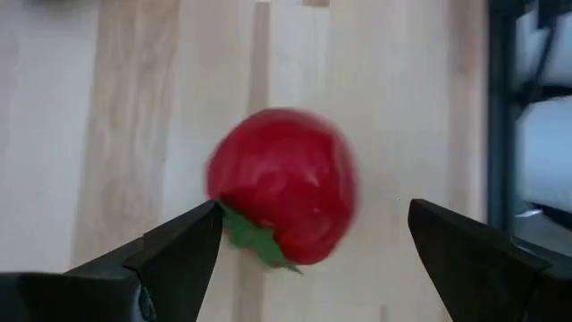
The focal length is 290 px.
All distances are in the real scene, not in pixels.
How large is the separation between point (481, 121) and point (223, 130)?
0.156 m

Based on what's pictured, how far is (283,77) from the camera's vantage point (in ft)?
0.559

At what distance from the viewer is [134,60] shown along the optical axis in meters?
0.167

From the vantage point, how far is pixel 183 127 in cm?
16.6

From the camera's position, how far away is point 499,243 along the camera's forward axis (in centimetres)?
6.9

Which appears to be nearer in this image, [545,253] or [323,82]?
[545,253]

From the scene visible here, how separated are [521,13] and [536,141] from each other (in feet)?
0.248

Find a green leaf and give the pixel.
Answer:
(256, 239)

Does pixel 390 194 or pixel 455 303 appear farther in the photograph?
pixel 390 194

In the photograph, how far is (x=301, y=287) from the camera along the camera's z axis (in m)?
0.165

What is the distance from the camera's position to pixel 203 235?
0.290 feet

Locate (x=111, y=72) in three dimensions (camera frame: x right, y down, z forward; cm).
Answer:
(-10.3, -5.3, 16.6)

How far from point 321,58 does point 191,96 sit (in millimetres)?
79

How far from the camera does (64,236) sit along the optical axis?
160 mm

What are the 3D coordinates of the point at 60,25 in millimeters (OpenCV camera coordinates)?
(-132, -80, 166)

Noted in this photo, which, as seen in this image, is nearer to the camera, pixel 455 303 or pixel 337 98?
pixel 455 303

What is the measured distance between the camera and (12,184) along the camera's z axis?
0.160 m

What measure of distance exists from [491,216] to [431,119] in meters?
0.068
